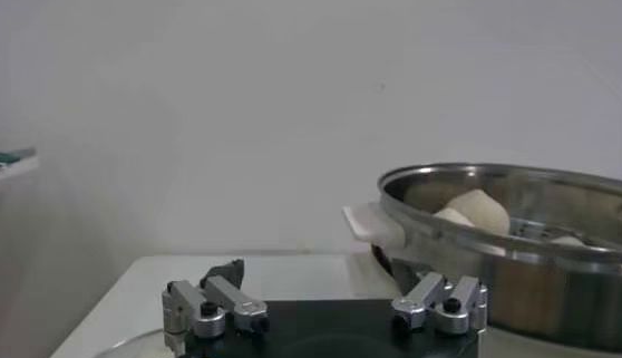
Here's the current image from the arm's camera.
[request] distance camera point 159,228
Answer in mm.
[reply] The camera is 706 millimetres from point 159,228.
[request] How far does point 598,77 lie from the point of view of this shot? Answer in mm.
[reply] Roughly 684 millimetres from the viewpoint.
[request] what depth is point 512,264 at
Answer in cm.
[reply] Close to 25.4 centimetres.
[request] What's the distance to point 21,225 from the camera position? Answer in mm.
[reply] Somewhere near 690 millimetres.
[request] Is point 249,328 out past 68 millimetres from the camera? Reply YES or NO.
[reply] YES.
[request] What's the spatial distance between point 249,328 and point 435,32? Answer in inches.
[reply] Just about 25.0 inches.
